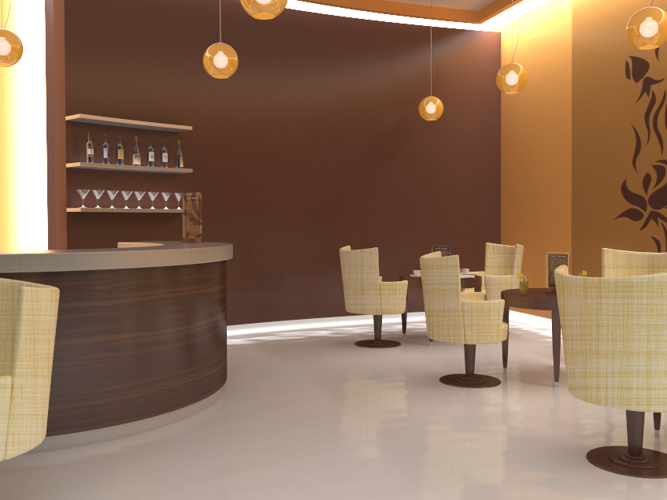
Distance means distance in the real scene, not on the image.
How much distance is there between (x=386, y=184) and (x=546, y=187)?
194 centimetres

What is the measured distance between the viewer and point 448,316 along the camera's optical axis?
527 centimetres

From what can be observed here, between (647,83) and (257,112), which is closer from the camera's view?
(647,83)

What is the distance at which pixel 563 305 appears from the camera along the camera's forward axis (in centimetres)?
365

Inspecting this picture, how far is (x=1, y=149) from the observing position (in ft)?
22.3

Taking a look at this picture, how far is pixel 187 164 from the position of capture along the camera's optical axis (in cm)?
753

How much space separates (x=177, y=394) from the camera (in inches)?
173

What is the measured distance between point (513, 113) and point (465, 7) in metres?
1.49

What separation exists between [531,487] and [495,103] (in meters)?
6.85

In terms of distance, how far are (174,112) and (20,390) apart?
203 inches

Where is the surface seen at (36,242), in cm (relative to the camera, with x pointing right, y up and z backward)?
(-307, 7, -717)

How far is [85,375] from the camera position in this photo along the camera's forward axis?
3.93 m

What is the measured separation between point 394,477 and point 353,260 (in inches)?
142

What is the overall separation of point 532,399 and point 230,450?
7.44ft

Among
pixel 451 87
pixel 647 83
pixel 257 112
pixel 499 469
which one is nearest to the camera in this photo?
pixel 499 469

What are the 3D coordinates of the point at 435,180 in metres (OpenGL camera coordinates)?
(1.32, 0.90, -9.09)

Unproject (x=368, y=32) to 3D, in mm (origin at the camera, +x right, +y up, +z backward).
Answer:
(443, 2718, -8691)

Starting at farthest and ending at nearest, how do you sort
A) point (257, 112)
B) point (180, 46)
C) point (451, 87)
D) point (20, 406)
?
point (451, 87) → point (257, 112) → point (180, 46) → point (20, 406)

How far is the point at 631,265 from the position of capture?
6.33 metres

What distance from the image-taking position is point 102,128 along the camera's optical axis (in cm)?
685

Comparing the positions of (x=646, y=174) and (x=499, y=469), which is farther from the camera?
(x=646, y=174)

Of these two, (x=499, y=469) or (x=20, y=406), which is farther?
(x=499, y=469)

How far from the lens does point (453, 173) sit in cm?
918
